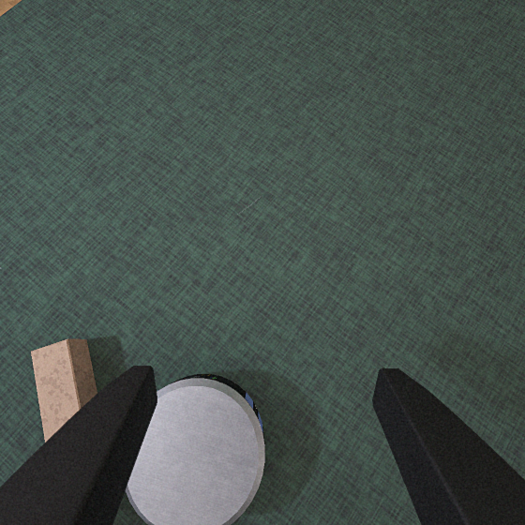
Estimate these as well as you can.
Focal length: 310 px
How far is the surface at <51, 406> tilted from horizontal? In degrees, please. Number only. 0
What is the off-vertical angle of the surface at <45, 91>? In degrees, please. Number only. 90
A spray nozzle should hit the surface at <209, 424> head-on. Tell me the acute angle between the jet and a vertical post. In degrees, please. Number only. 0
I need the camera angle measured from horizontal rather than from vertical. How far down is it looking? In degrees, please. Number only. 76
